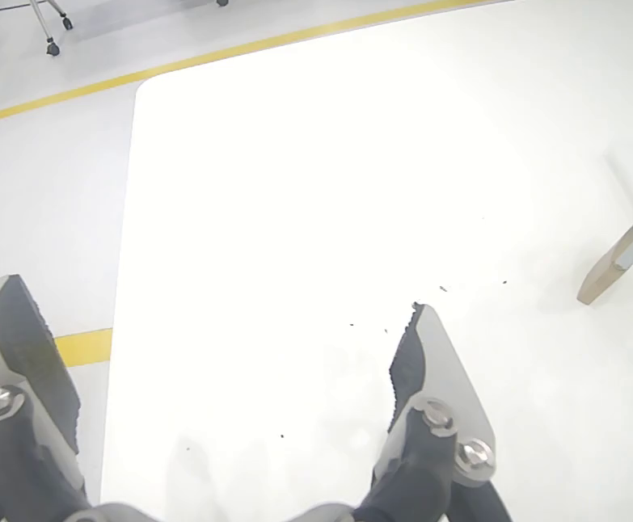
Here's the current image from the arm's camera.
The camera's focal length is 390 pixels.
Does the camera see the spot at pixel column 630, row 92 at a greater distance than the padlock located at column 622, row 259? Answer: Yes.
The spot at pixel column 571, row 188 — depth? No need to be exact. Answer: 31 cm.
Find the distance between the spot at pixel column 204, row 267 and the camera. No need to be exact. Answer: 27 cm.
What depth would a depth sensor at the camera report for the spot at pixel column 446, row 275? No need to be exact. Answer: 27 cm.
